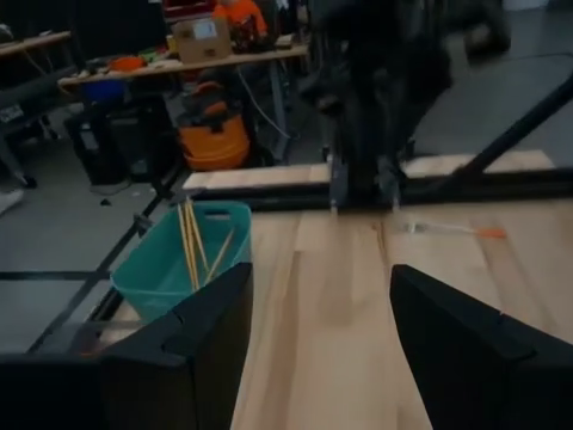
Any idea how far point x=549, y=110 is from point x=227, y=348 in meters? Number only.
0.65

Point x=531, y=180 or point x=227, y=348: which one is farther away from the camera?
point x=531, y=180

Find which of point x=549, y=110 and point x=153, y=44 lies farther from the camera.
point x=153, y=44

Give me the depth of point x=19, y=54. Report lengths in meters. Number only.
3.19

Camera-to-point x=247, y=151 range in meters? Number only.
2.75

What is the distance between the camera and point x=2, y=167 in meters? Number only.
3.49

